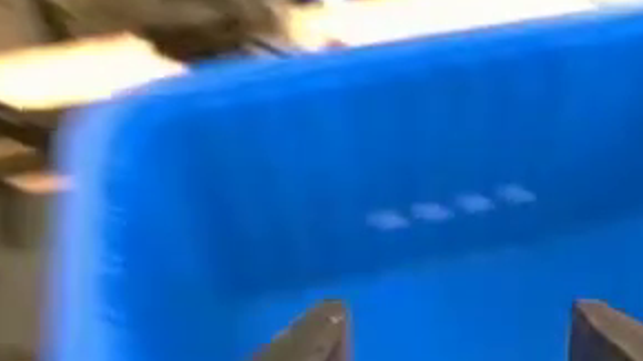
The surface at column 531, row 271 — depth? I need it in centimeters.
approx. 53.4 centimeters
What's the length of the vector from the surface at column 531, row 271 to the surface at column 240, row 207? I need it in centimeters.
approx. 22.4 centimeters
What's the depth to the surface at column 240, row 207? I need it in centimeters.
approx. 48.2 centimeters
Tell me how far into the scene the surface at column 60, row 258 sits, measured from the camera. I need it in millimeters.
approx. 339 millimeters
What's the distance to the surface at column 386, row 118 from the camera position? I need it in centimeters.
approx. 45.8 centimeters
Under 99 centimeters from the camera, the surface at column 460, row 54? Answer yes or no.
yes
